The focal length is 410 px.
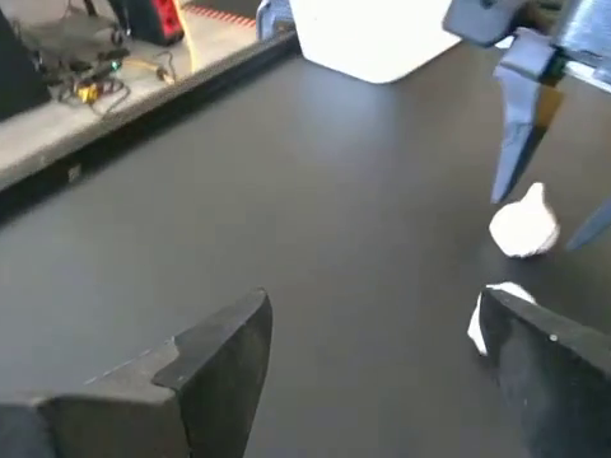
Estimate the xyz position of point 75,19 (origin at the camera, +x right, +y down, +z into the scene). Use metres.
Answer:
(-1.470, -1.347, 2.774)

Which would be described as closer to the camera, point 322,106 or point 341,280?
point 341,280

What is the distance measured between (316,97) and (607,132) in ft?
0.78

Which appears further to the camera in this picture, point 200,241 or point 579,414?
point 200,241

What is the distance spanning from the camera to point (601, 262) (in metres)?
0.21

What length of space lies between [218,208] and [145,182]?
6.7 cm

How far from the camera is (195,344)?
0.07m

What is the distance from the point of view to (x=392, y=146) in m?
0.31

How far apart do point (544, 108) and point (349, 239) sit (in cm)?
12.4

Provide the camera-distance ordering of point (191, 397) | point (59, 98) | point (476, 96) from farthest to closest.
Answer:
point (59, 98)
point (476, 96)
point (191, 397)

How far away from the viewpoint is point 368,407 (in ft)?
0.57

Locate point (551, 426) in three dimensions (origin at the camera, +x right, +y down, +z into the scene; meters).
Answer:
(0.046, 0.037, 0.072)

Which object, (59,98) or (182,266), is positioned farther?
(59,98)

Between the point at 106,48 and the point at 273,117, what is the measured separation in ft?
9.20

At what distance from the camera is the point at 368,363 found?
0.19m

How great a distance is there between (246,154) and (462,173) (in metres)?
0.16

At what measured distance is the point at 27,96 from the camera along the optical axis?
222.4 centimetres

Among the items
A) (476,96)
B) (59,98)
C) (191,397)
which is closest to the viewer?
(191,397)

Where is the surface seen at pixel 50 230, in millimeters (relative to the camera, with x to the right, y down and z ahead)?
(-164, 1, 280)

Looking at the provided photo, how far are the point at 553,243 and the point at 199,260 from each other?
0.677 feet

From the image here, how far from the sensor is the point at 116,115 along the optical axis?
13.78 inches

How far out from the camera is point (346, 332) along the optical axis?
20.2cm

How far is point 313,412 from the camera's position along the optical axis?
0.578ft
